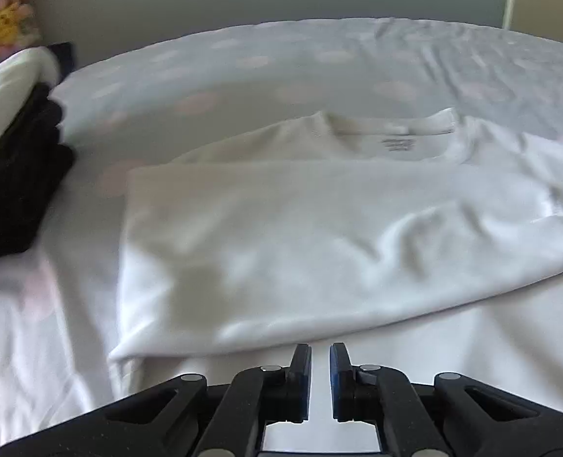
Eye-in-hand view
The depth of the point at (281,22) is 84.2 centimetres.
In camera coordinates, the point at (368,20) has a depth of 83.6 centimetres.
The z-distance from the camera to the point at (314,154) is 37.3 centimetres.
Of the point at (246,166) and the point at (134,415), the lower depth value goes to the point at (134,415).
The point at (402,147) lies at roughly 38.2 centimetres from the camera.
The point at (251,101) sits 49.1 centimetres from the camera.
